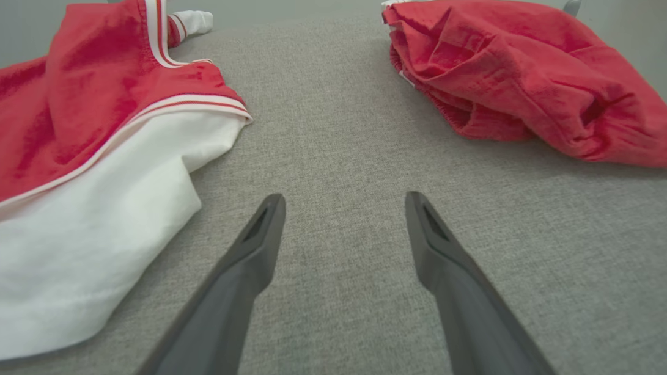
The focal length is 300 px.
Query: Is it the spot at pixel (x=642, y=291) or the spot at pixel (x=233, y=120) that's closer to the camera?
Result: spot at pixel (x=642, y=291)
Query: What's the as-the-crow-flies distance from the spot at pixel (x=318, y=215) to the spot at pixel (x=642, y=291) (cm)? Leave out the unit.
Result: 14.0
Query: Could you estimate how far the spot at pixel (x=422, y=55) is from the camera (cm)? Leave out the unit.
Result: 15.9
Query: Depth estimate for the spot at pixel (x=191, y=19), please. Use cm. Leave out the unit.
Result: 30.0
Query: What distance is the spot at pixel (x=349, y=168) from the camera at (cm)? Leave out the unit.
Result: 16.2
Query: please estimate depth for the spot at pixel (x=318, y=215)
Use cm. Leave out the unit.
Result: 14.5
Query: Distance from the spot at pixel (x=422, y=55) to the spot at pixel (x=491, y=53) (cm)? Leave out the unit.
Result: 4.4
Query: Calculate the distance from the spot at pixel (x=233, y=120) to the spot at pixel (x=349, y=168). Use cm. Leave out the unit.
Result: 7.7
